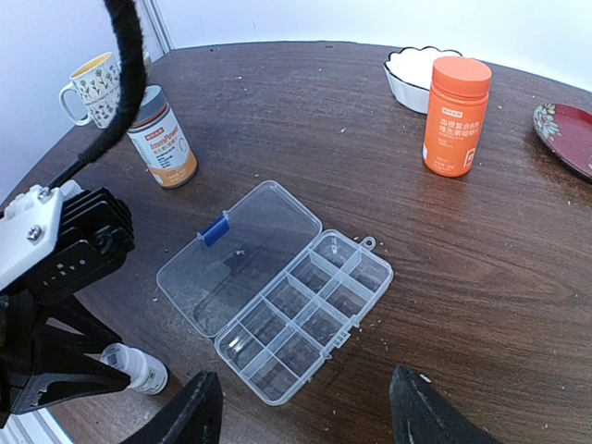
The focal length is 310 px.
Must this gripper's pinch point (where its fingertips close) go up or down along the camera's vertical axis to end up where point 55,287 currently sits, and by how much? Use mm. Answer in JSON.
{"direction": "up", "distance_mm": 28}

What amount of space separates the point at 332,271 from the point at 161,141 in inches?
8.30

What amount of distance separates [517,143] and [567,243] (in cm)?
14.1

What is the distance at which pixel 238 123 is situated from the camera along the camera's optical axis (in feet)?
1.311

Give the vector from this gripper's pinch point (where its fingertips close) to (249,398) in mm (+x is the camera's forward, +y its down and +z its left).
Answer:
(97, 67, 37)

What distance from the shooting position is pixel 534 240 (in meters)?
0.224

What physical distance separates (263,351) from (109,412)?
5.66 inches

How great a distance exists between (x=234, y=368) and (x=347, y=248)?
0.120 meters

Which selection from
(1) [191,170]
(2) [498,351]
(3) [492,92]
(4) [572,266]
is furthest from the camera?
(3) [492,92]

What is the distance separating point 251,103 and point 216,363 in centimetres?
35.2

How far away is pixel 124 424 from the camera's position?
18.1 centimetres

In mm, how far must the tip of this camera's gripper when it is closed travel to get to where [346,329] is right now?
111

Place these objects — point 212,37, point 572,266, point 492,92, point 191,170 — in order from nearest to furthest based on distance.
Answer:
1. point 572,266
2. point 191,170
3. point 492,92
4. point 212,37

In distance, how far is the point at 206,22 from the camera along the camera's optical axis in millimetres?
651

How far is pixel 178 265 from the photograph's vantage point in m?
0.268

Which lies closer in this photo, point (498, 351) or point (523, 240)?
point (498, 351)

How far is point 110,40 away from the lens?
60.2 cm

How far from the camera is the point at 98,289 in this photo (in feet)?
0.870

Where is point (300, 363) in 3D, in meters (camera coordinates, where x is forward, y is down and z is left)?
(0.192, 0.095, 0.000)

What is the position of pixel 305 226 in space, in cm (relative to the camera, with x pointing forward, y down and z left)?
(27.5, 0.6, -0.5)

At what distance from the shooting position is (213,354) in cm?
21.3

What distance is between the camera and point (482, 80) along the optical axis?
0.658 feet

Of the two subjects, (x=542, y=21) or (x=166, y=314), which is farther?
(x=542, y=21)

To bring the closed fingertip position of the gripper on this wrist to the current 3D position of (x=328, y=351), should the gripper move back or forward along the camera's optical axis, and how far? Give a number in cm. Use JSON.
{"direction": "forward", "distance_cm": 9.9}

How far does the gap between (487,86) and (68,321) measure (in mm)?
337

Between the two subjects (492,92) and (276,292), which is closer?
(276,292)

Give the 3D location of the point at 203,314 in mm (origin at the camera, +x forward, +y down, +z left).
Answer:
(234, 76, 77)
